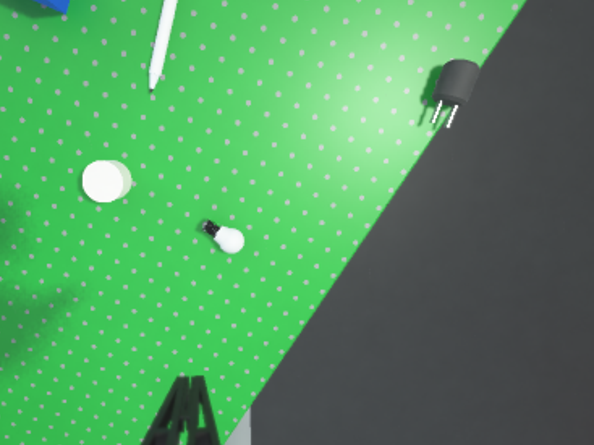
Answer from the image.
what depth is the charger near (453, 86) at
Give it in meters. Answer in JSON.
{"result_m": 0.365}
How far is the charger near (453, 86) away from point (290, 162)? Give it in meters. Answer in JSON.
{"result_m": 0.137}
How far does the cap near (106, 180) lie from the point of view of this shot? Give it in meters. Answer in JSON.
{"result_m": 0.335}
Find the depth of the bulb near (225, 237). Give it in meters. Answer in JSON.
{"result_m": 0.366}
Distance of the cap near (106, 180) relative to point (470, 330)? Give it in meters. Answer in JSON.
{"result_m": 1.317}
Tell me the distance from the camera to point (358, 165). Give it in meters. Answer in JSON.
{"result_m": 0.392}
